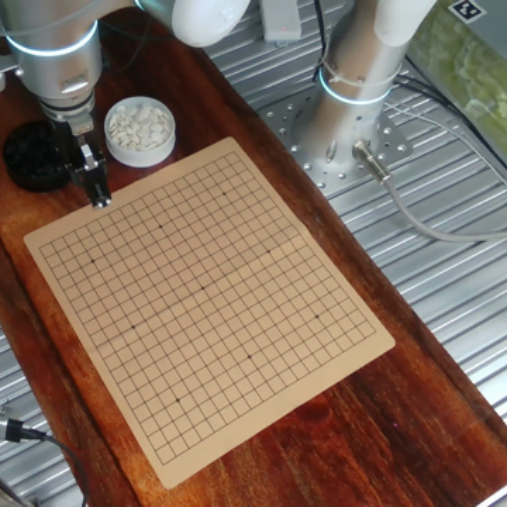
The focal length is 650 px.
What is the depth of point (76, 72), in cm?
71.4
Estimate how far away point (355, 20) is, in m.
0.957
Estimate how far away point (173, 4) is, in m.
0.615
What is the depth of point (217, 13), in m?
0.626
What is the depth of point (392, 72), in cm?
103.0
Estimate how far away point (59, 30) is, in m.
0.654
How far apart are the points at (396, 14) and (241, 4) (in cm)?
35.3
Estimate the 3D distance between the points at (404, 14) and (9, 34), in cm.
54.8
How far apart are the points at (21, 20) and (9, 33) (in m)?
0.039
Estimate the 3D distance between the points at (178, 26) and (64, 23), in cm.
11.7
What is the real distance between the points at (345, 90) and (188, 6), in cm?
52.1
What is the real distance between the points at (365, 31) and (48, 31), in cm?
51.2
